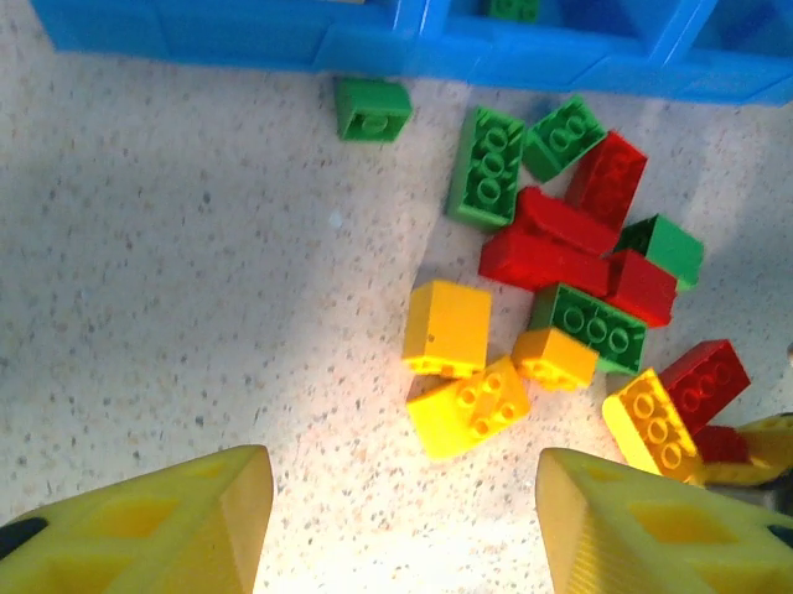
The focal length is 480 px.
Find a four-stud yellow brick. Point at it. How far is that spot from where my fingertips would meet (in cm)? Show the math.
Where the fingertips would meet: at (403, 473), depth ~ 9.3 cm
Four-stud yellow brick: at (549, 358), depth ~ 24.2 cm
Forward = object depth - fingertip depth = 24.2 - 9.3 = 14.9 cm
Right of the fingertips ~ 7.6 cm
Down from the fingertips ~ -0.3 cm
Total distance = sqrt(forward**2 + right**2 + down**2) = sqrt(14.9**2 + 7.6**2 + (-0.3)**2) = 16.7 cm
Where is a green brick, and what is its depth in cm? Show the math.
Position in the image: (483, 194)
Opposite edges: (477, 228), (499, 113)
Apparent size = sqrt((499 - 477)**2 + (228 - 113)**2) = 117 px
Actual size ~ 6.8 cm
Depth = focal length * actual size / apparent size = 480 * 6.8 / 117 = 27.9 cm
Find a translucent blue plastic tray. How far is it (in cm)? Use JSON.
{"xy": [689, 50], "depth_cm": 28.3}
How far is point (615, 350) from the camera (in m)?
0.265
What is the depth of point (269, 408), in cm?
22.5
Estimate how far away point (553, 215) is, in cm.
25.8
